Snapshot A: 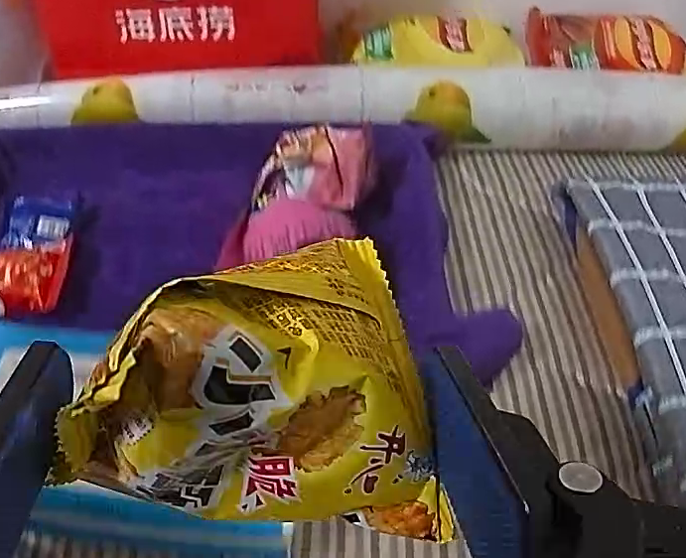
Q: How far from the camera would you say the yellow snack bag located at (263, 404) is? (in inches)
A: Maybe 3.7in.
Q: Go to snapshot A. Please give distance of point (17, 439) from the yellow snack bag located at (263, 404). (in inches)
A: Around 1.5in, point to point.
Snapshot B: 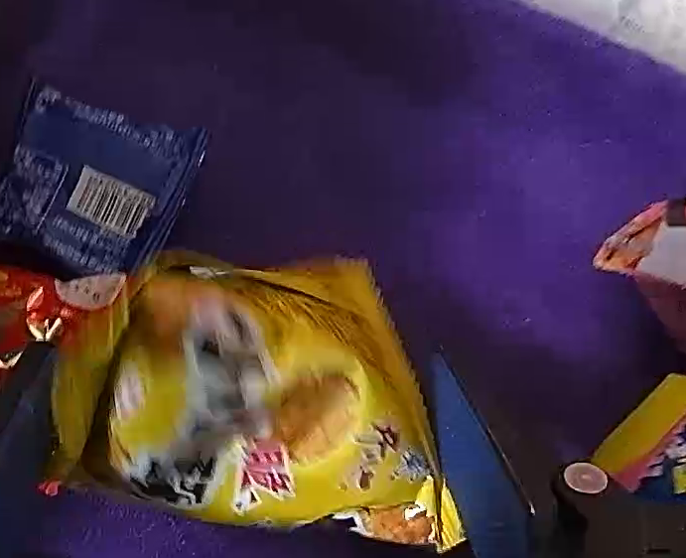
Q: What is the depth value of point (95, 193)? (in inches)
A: About 5.8in from the camera.
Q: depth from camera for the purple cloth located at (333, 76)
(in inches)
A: Roughly 6.9in from the viewpoint.
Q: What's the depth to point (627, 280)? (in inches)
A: Point (627, 280) sits about 6.5in away.
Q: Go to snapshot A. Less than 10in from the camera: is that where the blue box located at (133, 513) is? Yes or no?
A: Yes
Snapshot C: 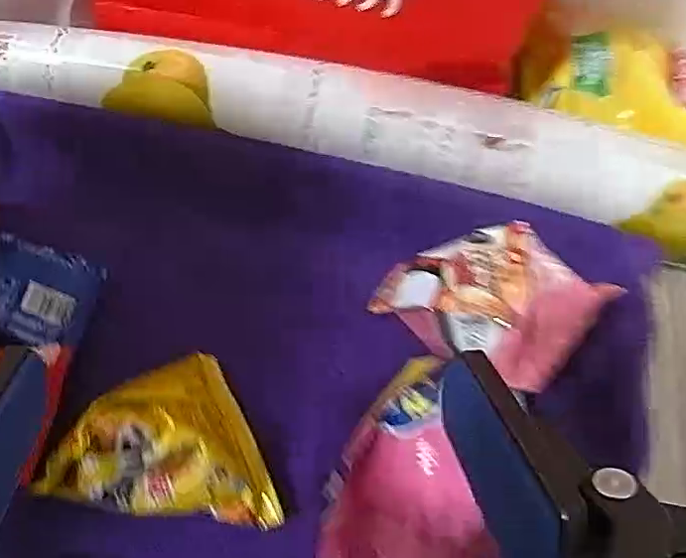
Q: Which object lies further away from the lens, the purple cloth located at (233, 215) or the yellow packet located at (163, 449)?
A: It's the purple cloth.
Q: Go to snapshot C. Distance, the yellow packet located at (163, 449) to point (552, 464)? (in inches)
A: Around 5.1in.
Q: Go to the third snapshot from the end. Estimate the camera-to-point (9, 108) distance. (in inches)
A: Close to 15.9in.
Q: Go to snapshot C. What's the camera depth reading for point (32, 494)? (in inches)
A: 7.6in.
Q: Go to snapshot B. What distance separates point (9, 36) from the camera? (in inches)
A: The depth is 6.5in.
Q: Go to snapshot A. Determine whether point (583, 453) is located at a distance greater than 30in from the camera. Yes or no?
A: No
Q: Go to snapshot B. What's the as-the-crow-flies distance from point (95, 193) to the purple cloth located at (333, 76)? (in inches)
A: I'd say 3.1in.
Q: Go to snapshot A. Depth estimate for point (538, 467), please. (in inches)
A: The depth is 3.2in.
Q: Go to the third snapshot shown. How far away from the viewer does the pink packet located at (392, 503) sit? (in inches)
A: The camera is 6.9in from the pink packet located at (392, 503).
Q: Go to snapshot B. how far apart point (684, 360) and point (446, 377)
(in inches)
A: Estimated: 3.7in.
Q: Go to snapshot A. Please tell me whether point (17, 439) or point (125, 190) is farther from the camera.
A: My answer is point (125, 190).
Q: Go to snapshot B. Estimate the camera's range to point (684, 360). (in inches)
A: It's about 6.1in away.
